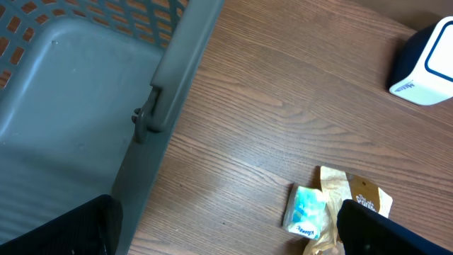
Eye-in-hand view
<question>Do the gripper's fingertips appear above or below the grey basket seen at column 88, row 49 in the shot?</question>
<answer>Below</answer>
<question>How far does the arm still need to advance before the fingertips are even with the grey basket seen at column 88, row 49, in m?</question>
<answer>About 0.326 metres</answer>
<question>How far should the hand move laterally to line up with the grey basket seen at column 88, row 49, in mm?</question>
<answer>Left 230 millimetres</answer>
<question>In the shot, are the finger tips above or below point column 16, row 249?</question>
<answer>Above</answer>
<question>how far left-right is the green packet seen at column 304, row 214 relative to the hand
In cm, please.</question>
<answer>Right 11.8 centimetres</answer>
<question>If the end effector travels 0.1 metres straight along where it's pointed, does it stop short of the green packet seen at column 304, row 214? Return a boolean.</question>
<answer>True</answer>
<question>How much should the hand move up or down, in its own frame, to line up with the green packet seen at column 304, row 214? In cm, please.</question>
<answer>Down 20.0 centimetres</answer>
